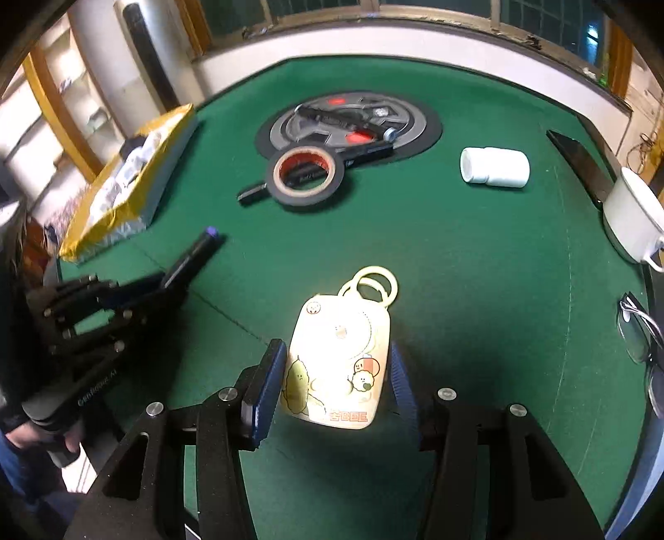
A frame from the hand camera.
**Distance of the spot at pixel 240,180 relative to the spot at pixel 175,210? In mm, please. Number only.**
80

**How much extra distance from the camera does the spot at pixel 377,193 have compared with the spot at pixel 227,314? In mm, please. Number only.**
35

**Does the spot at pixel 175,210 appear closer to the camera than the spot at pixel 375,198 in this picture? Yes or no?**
No.

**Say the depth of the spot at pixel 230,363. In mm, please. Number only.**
142

